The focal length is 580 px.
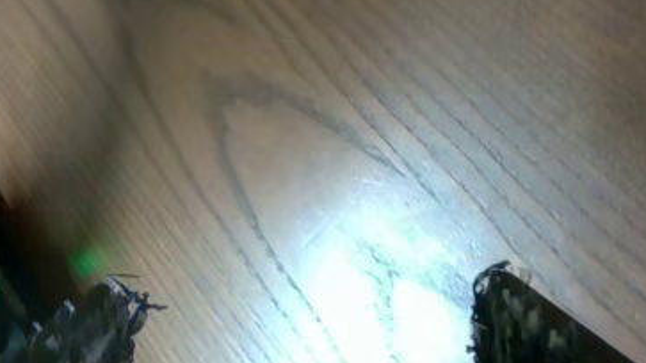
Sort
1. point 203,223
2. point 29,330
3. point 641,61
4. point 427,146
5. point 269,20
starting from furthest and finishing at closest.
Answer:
point 29,330 → point 203,223 → point 269,20 → point 427,146 → point 641,61

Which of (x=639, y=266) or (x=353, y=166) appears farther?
(x=353, y=166)

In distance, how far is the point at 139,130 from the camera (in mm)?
297

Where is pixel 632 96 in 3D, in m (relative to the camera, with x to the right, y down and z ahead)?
(0.104, -0.029, 0.198)

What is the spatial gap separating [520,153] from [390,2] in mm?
78

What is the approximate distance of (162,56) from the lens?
286 millimetres

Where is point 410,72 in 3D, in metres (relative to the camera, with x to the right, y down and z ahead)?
(0.035, -0.044, 0.231)

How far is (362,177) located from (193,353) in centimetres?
13.0

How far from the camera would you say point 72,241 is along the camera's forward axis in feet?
1.07

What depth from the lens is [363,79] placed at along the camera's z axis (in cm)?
24.0

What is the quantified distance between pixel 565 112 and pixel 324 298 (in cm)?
12.4

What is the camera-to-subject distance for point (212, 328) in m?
0.29

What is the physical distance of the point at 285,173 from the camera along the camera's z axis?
26.1 cm

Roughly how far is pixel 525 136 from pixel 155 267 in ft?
0.63

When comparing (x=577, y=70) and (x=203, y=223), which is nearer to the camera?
(x=577, y=70)

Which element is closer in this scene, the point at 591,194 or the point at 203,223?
the point at 591,194

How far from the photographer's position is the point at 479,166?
223mm

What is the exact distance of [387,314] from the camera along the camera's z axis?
0.25 m

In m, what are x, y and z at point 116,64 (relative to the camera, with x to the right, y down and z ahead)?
(-0.112, -0.063, 0.301)

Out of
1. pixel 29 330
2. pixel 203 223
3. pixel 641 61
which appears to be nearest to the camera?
pixel 641 61

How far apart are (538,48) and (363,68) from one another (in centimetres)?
6.8

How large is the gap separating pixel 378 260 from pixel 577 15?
120 millimetres

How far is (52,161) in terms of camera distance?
1.084 ft
